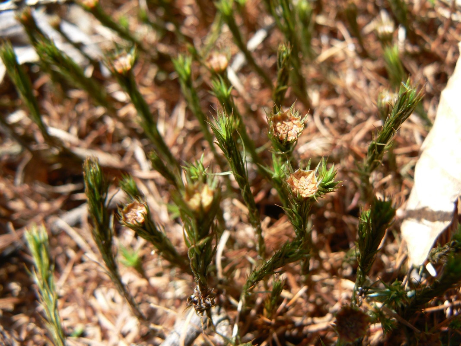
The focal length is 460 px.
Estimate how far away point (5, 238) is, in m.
0.096
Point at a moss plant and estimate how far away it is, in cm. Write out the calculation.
Position in the image: (104, 227)
Edges: (86, 159), (141, 320)
Apparent size = sqrt((141 - 86)^2 + (320 - 159)^2) = 170 px
Physical size: about 2.8 cm
Distance from the camera = focal length * physical size / apparent size = 460 * 2.8 / 170 = 7.6 cm
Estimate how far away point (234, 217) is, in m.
0.092
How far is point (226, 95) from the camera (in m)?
0.077
